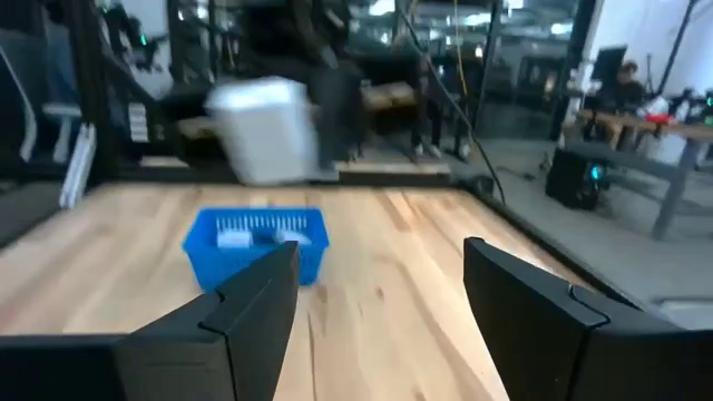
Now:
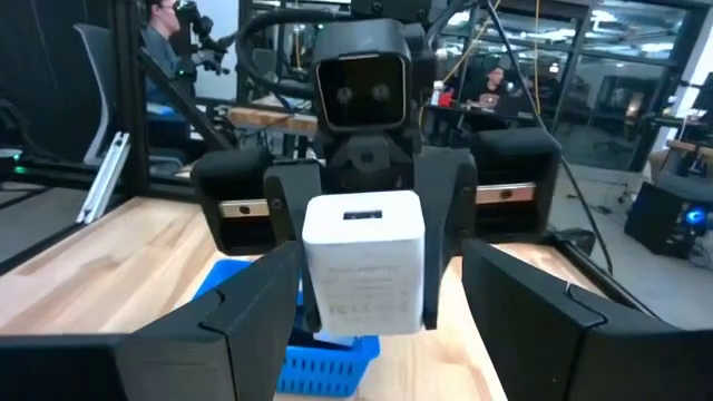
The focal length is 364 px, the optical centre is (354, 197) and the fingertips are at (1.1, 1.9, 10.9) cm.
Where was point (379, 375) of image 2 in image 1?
[333, 271]
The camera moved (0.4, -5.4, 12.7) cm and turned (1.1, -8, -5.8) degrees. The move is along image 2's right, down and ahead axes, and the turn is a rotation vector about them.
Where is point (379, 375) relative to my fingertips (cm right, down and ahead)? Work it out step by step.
Match in image 1: (333, 271)
Lens distortion: small
With the camera's turn undone = (333, 271) rotated by (-1.1, 8, 5.8) degrees = (376, 278)
Disparity in y = 278 - 375 = -97 px
Pixels from centre = 278 - 197 = 81 px
Depth = (focal length * move down - pixels from centre * move ahead) / disparity = (364 * (-5.4) - 81 * 12.7) / (-97) = (-1965.6 - 1028.7) / (-97) = -2994.3 / (-97) = 30.9 cm
Right of the camera: about 2.1 cm
Down from the camera: about 15.3 cm
Offset = (right, down, depth) - fingertips = (2.1, 15.3, 30.9) - (1.1, 1.9, 10.9) = (1.0, 13.4, 20.0) cm
Between the fingers? no
